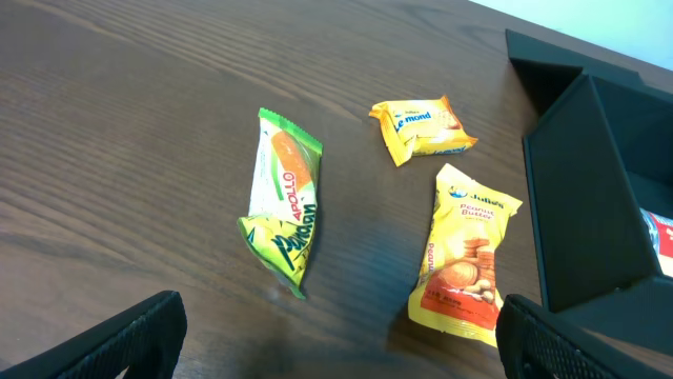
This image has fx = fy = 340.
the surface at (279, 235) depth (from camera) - 19 centimeters
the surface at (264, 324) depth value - 19 centimeters
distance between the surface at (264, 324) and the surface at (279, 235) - 5 centimeters
